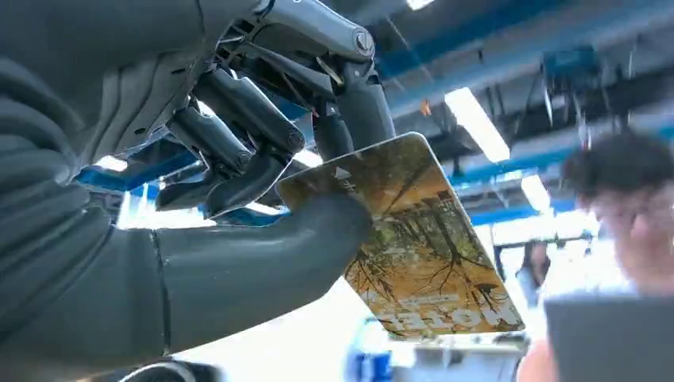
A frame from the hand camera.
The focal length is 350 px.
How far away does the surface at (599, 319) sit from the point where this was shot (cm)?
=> Roughly 26.4 cm
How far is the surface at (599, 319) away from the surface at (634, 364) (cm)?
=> Roughly 3.3 cm
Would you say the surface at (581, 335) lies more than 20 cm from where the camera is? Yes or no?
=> Yes
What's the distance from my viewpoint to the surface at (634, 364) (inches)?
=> Roughly 9.8 in
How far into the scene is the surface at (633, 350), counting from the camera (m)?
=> Roughly 0.250 m
